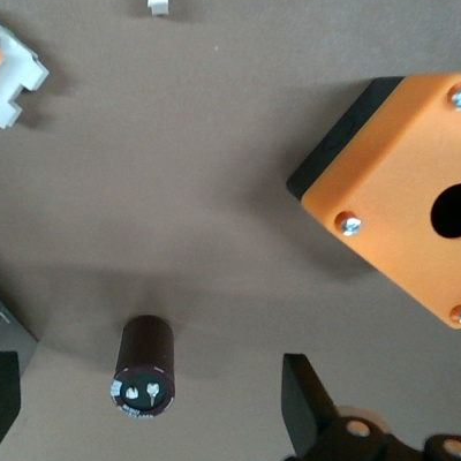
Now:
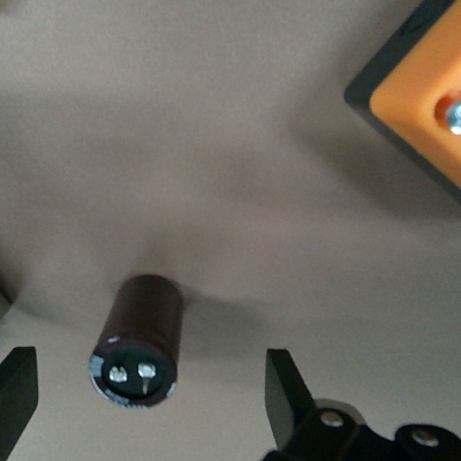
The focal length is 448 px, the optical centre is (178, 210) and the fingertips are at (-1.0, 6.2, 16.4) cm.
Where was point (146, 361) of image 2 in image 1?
[152, 382]
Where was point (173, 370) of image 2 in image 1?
[172, 387]
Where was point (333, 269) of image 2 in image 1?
[283, 305]
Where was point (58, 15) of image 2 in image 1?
[77, 129]
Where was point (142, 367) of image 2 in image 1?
[149, 386]
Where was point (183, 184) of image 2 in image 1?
[170, 249]
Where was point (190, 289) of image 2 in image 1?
[177, 324]
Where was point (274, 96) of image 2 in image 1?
[236, 185]
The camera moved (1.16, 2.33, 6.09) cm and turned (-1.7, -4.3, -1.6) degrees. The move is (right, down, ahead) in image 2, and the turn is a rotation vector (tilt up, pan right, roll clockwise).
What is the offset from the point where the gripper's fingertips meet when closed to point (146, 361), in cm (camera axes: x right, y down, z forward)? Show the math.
Match in image 1: (152, 382)
Lens distortion: small
With the camera's turn undone = (152, 382) rotated by (1.7, 4.3, 1.6) degrees = (181, 366)
Parallax in x = 181 − 146 = 35 px
Pixels from centre = 181 − 178 = 3 px
Depth = (focal length × move right − pixels from centre × move ahead) ÷ parallax = (448 × 1.16 − 3 × 6.09) ÷ 35 = (519.68 − 18.27) ÷ 35 = 501.41 ÷ 35 = 14.3 cm
Right of the camera = (x − centre x) × depth ÷ focal length = (146 − 178) × 14.3 ÷ 448 = -1.0 cm
Down from the camera = (y − centre y) × depth ÷ focal length = (361 − 210) × 14.3 ÷ 448 = 4.8 cm
Offset = (right, down, depth) − fingertips = (-1.0, 4.8, 14.3) − (-1.0, 6.2, 16.4) = (0.0, -1.4, -2.1) cm
Between the fingers? maybe
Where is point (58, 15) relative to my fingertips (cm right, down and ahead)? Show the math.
Match in image 1: (77, 129)
Lens distortion: small
With the camera's turn undone = (77, 129) rotated by (1.7, 4.3, 1.6) degrees = (114, 114)
Parallax in y = 114 − 15 = 99 px
Pixels from centre = 114 − 210 = -96 px
Depth = (focal length × move down − pixels from centre × move ahead) ÷ parallax = (448 × 2.33 − (-96) × 6.09) ÷ 99 = (1043.84 − (-584.64)) ÷ 99 = 1628.48 ÷ 99 = 16.4 cm
Right of the camera = (x − centre x) × depth ÷ focal length = (58 − 178) × 16.4 ÷ 448 = -4.4 cm
Down from the camera = (y − centre y) × depth ÷ focal length = (15 − 210) × 16.4 ÷ 448 = -7.1 cm
Offset = (right, down, depth) − fingertips = (-4.4, -7.1, 16.4) − (-1.0, 6.2, 16.4) = (-3.4, -13.3, 0.0) cm
Between the fingers? no
